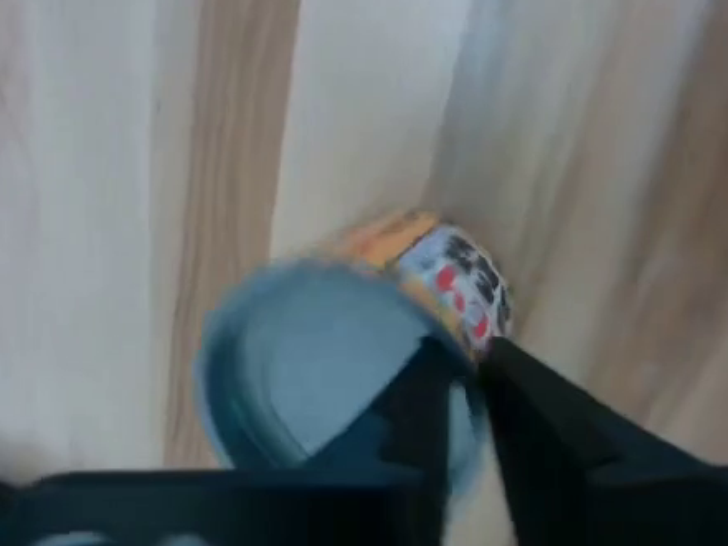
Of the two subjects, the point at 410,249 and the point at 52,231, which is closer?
the point at 410,249

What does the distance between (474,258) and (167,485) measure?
0.10m

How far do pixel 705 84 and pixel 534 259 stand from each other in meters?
0.06

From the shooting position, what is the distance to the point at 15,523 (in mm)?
39

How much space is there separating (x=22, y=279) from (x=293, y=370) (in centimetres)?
14.5

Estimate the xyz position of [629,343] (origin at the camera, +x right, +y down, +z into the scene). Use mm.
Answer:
(76, 20, 146)

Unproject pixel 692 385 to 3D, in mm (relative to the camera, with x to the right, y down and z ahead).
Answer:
(94, 32, 144)

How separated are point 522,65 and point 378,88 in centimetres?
3.8

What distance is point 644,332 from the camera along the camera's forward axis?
5.63 inches

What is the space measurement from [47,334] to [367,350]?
0.16m

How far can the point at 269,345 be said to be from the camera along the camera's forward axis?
128mm

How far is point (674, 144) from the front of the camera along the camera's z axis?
12.4 cm

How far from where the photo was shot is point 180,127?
0.557ft

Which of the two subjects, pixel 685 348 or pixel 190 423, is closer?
pixel 685 348

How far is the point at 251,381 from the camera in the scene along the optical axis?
0.427 ft

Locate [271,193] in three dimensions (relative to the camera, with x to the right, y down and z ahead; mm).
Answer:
(-28, -24, 167)

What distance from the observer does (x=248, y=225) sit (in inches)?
6.86

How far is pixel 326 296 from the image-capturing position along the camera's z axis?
12.2 cm

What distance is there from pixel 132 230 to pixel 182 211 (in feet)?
0.07

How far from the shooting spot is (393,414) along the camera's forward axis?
0.236 ft

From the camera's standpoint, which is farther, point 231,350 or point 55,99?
point 55,99

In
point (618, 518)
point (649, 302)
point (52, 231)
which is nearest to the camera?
point (618, 518)

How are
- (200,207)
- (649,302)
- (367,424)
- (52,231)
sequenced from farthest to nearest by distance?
(52,231) > (200,207) > (649,302) > (367,424)
